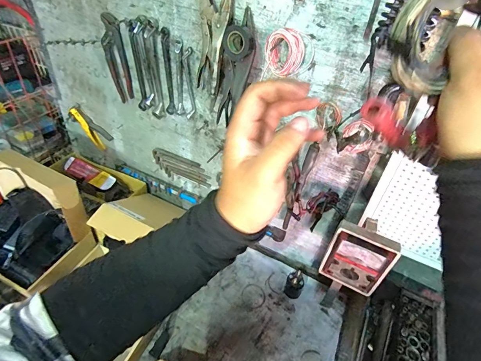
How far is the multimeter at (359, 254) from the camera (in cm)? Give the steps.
Edge pixels: (330, 241), (392, 268)
Real size across the line of sight ~ 14.4 cm
Size in pixels = sqrt((392 - 330)**2 + (268 - 241)**2) = 68 px
Focal length ~ 300 px
Distance = focal length * real size / size in pixels = 300 * 14.4 / 68 = 63.5 cm
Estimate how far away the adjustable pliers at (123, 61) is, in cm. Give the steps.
Edge pixels: (105, 11), (125, 102)
Real size across the line of sight ~ 25.2 cm
Size in pixels = sqrt((125 - 105)**2 + (102 - 11)**2) = 93 px
Distance = focal length * real size / size in pixels = 300 * 25.2 / 93 = 81.3 cm
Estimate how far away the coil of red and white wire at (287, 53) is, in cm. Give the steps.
Edge pixels: (263, 53), (314, 53)
Real size across the line of sight ~ 9.7 cm
Size in pixels = 314 - 263 = 51 px
Distance = focal length * real size / size in pixels = 300 * 9.7 / 51 = 57.1 cm
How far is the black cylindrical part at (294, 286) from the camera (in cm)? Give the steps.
Edge pixels: (299, 270), (290, 298)
Real size across the line of sight ~ 8.8 cm
Size in pixels = sqrt((299 - 290)**2 + (298 - 270)**2) = 29 px
Distance = focal length * real size / size in pixels = 300 * 8.8 / 29 = 91.0 cm
